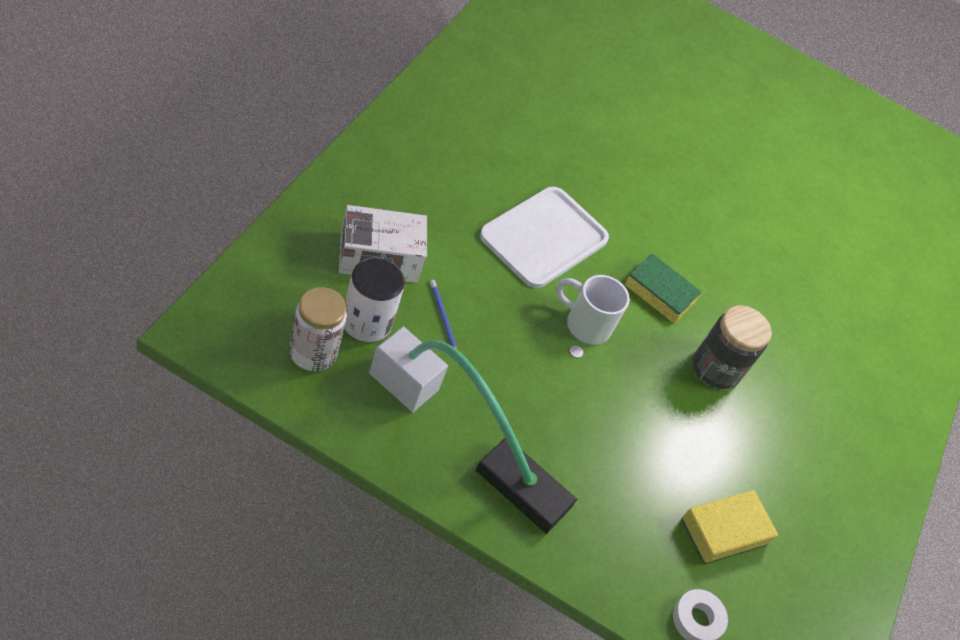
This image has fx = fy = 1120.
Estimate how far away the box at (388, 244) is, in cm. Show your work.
Physical span ≈ 12.4 cm
Edge pixels: (341, 238), (425, 249)
Span in pixels = √((425 − 341)² + (249 − 238)²) = 85 px
Depth = focal length × physical span ÷ span in pixels = 1120 × 12.4 ÷ 85 = 163.4 cm
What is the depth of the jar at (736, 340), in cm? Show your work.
Physical span ≈ 13.2 cm
Edge pixels: (705, 382), (758, 312)
Span in pixels = √((758 − 705)² + (382 − 312)²) = 88 px
Depth = focal length × physical span ÷ span in pixels = 1120 × 13.2 ÷ 88 = 168.0 cm
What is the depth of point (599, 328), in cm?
166.7
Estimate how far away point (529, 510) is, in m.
1.488
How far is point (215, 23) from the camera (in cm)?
289.9
